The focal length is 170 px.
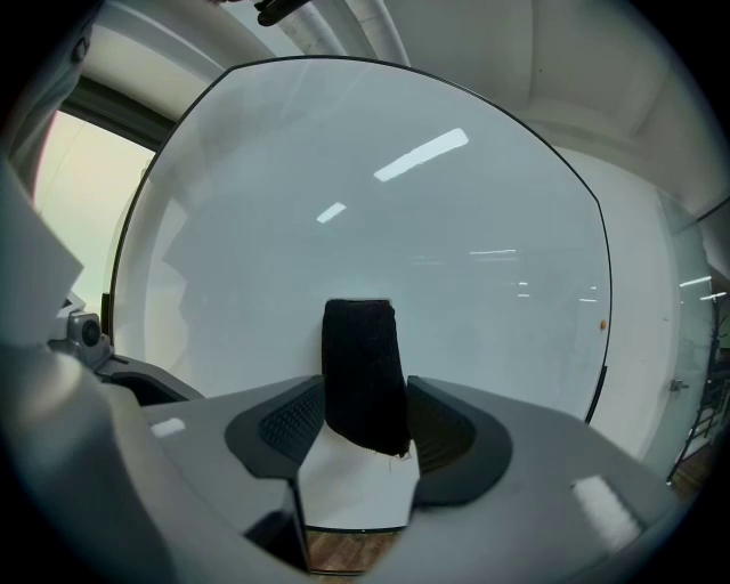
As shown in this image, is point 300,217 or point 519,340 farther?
point 519,340

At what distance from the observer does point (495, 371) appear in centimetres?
18.6

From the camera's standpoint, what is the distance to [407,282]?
0.173m

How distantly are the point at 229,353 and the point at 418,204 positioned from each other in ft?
0.865

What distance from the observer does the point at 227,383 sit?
14.8cm

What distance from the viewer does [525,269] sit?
199 mm

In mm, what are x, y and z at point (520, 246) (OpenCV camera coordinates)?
(228, -65, 200)

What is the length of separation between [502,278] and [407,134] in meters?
0.234

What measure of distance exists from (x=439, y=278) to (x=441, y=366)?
9.8 centimetres

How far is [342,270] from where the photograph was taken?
166 millimetres

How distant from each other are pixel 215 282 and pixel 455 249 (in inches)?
10.58

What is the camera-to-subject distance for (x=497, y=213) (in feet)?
0.644

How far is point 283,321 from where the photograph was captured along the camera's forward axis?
0.518 ft

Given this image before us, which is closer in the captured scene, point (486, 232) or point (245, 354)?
point (245, 354)

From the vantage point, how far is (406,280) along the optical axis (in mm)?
173

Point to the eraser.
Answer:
(365, 371)

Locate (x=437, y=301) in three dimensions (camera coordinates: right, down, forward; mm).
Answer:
(76, 12, 176)

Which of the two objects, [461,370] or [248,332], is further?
[461,370]
